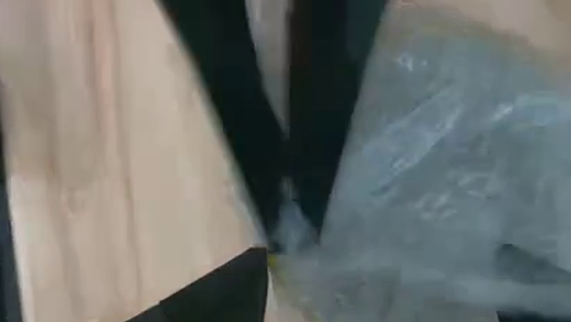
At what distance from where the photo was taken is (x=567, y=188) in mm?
204

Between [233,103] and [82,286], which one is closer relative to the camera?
[233,103]

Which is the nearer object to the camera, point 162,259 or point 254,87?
point 254,87

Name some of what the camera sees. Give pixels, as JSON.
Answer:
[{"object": "bubble wrap", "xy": [294, 233]}]

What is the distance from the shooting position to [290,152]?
97 millimetres

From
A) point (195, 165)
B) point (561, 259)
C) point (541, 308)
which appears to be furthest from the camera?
point (195, 165)

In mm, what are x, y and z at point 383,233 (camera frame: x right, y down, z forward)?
(48, 35, 217)

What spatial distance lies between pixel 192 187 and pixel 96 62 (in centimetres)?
9.6

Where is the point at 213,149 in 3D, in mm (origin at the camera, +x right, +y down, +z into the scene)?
(-37, -5, 244)

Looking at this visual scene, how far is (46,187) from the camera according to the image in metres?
0.256

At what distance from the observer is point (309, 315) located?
0.208 metres

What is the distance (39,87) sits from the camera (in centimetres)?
27.5

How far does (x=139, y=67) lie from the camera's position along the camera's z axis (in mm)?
266

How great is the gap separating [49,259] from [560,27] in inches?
11.44

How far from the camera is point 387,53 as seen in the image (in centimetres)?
24.1

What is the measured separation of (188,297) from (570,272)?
0.634ft

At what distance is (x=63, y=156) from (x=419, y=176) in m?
0.190

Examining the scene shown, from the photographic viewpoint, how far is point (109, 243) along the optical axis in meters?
0.241
